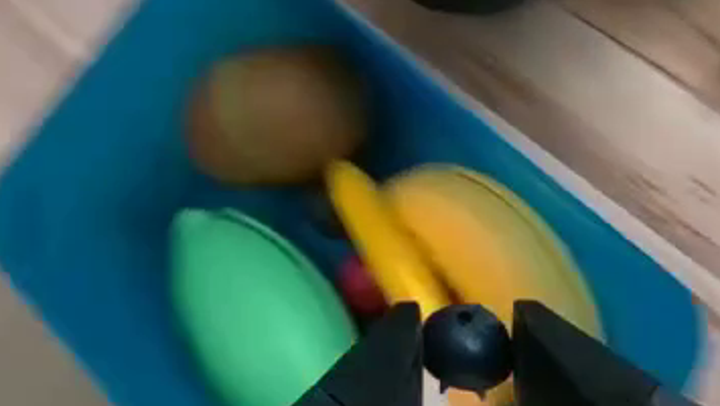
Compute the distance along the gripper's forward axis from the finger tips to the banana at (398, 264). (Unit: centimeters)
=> About 8.6 cm, forward only.
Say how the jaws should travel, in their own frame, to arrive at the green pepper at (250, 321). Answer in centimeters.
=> Move 6.1 cm left, 4.5 cm down and 8.1 cm forward.
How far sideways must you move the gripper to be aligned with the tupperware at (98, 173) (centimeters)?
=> My estimate is 11.7 cm left.
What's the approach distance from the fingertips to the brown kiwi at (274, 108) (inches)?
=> About 4.1 in, forward only.
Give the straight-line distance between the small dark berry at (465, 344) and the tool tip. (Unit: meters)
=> It measures 0.010 m.
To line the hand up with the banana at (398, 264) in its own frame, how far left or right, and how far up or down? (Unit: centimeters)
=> The in-plane displacement from the gripper axis to the banana at (398, 264) amounts to 1.5 cm left and 2.8 cm down.
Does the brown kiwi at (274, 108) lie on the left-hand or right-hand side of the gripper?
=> Looks like left.
